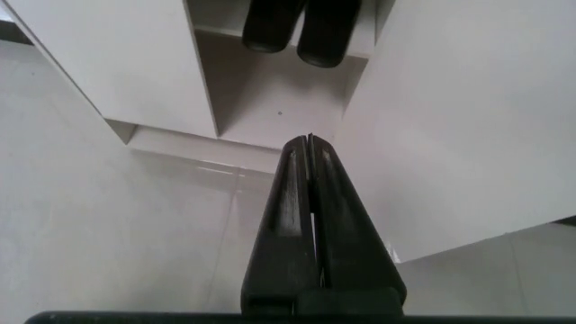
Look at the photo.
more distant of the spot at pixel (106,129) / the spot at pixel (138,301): spot at pixel (106,129)
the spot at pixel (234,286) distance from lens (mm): 616
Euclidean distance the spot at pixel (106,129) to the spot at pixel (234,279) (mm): 524
